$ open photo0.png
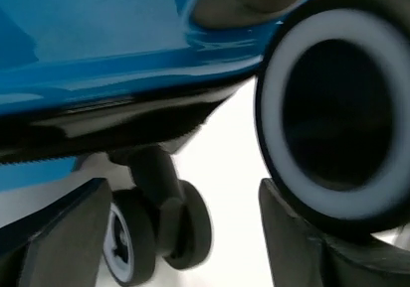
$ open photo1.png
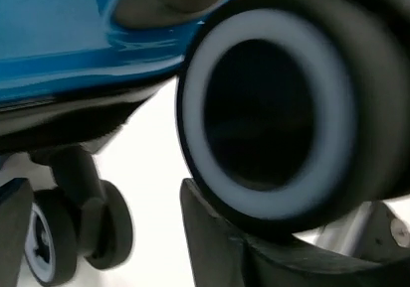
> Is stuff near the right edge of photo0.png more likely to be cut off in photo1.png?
no
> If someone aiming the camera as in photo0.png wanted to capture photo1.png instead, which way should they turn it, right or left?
right
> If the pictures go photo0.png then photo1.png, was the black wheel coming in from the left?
no
